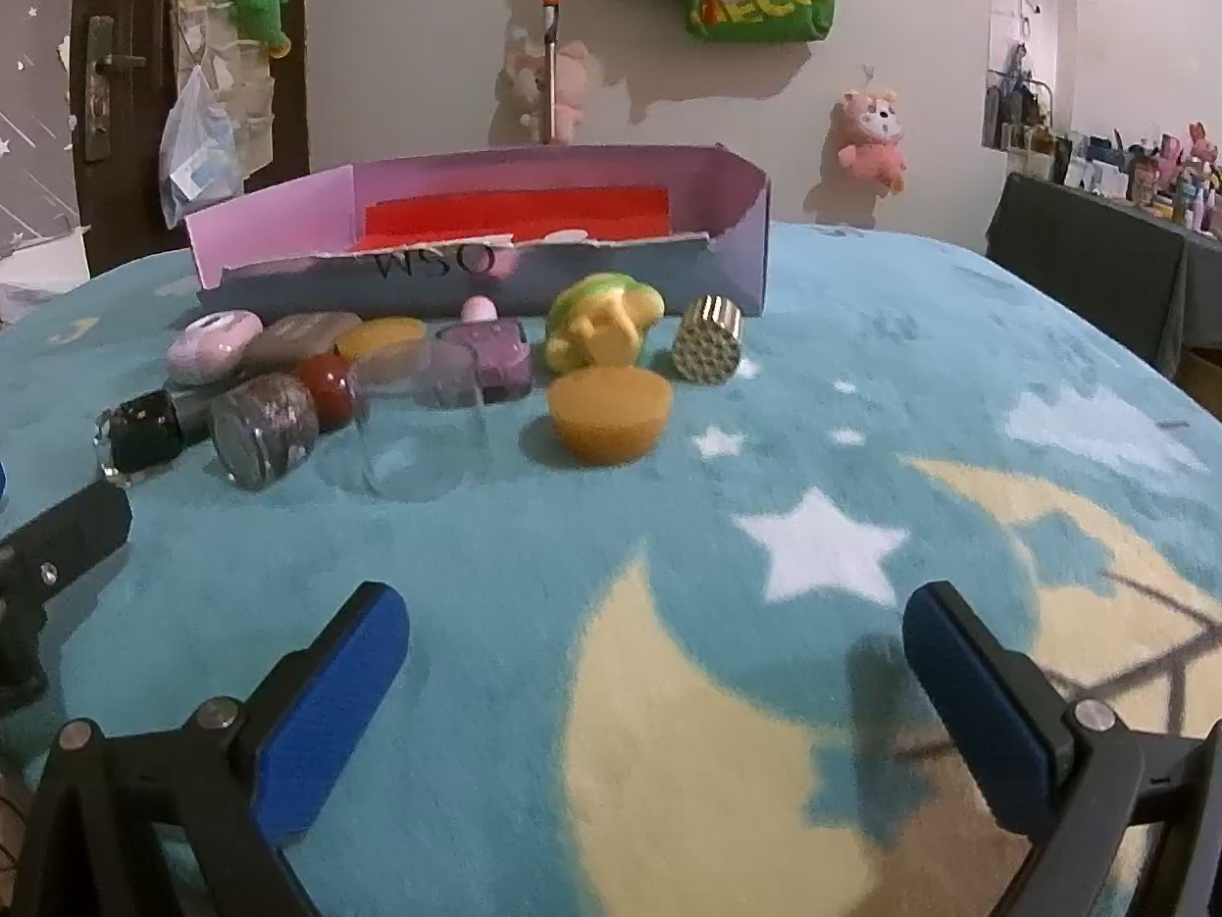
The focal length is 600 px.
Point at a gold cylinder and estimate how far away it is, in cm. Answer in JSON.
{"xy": [707, 338], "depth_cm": 21.4}
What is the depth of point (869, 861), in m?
0.07
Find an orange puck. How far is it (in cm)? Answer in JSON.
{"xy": [611, 414], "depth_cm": 16.9}
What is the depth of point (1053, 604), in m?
0.12
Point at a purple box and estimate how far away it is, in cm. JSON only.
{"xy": [732, 240], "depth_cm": 26.2}
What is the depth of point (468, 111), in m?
1.27
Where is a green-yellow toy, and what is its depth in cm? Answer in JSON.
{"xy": [604, 321], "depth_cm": 20.6}
